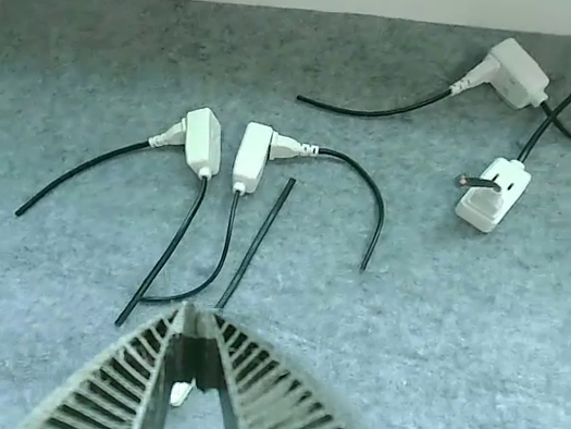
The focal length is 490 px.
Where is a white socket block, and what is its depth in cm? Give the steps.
Location: (482, 207)
Edge pixels: (469, 223), (519, 162)
Size in pixels = √((519 - 469)² + (223 - 162)²) = 79 px
Real size ≈ 5.4 cm
Distance from the camera = focal length × real size / size in pixels = 490 × 5.4 / 79 = 33.5 cm
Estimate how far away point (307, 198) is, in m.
0.382
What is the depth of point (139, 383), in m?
0.099
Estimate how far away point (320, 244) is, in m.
0.367
